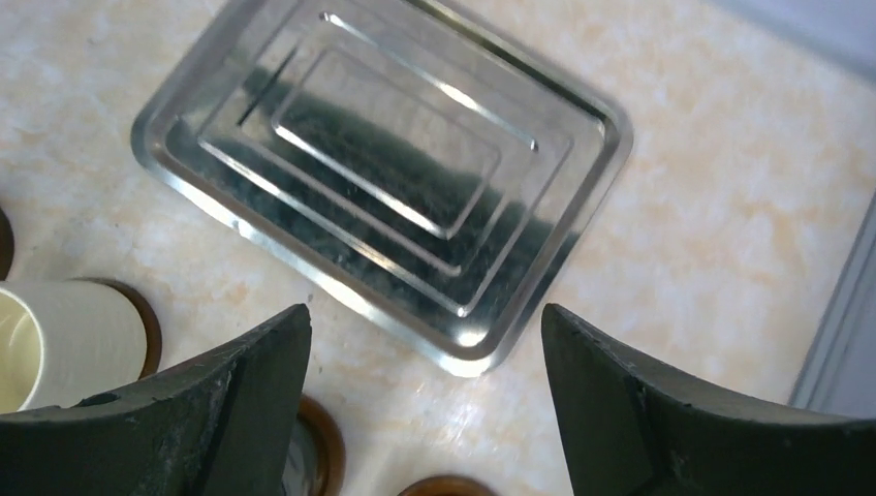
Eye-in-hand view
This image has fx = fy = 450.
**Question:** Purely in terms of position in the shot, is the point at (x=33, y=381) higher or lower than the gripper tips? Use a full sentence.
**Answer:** The point at (x=33, y=381) is lower in the shot.

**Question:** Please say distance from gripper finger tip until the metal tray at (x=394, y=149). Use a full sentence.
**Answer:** The metal tray at (x=394, y=149) is located 24.6 cm from the end effector's fingertips.

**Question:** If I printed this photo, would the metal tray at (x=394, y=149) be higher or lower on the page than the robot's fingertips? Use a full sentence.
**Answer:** In the photo, the metal tray at (x=394, y=149) appears higher than the robot's fingertips.

